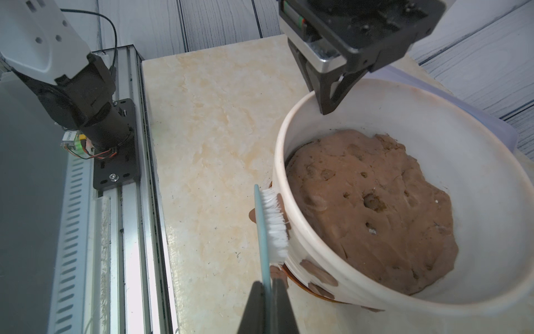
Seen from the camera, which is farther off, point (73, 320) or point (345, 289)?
point (73, 320)
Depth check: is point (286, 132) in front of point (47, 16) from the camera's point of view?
yes
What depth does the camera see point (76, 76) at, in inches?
9.6 inches
